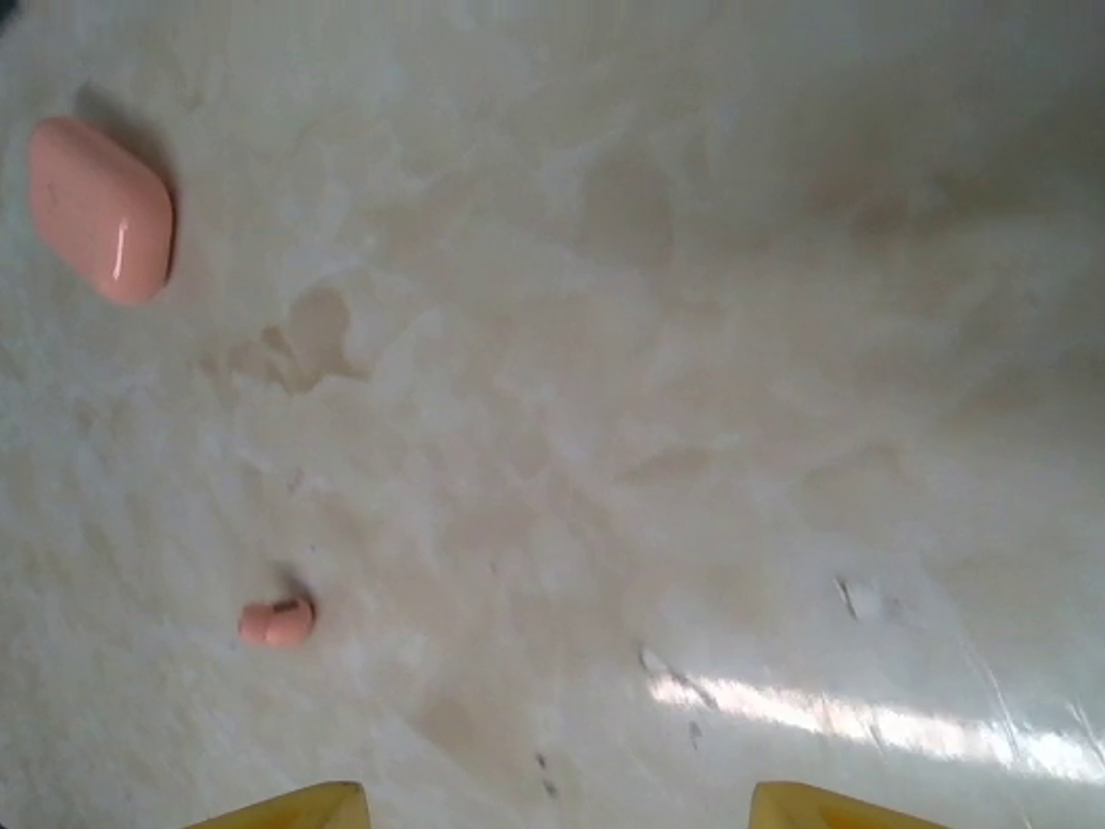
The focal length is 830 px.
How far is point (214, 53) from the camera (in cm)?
22.2
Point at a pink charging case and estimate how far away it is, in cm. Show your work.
Location: (101, 208)
Endpoints: (30, 146), (166, 267)
Span in pixels = √((166 − 30)² + (267 − 146)²) = 182 px
Real span ≈ 5.8 cm
Depth = focal length × real span / span in pixels = 830 × 5.8 / 182 = 26.5 cm
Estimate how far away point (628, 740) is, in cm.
19.8
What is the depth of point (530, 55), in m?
0.166
